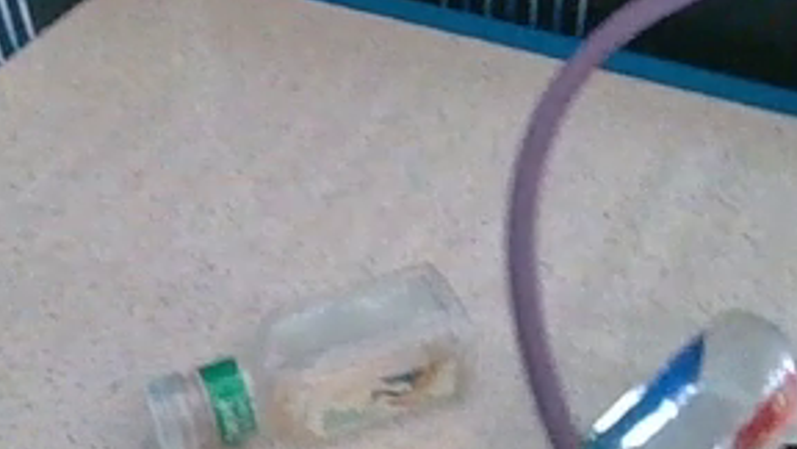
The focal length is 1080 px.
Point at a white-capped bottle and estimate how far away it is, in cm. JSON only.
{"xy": [380, 353], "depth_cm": 52.1}
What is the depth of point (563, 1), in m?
0.794
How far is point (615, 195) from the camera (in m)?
0.663
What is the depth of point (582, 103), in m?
0.732
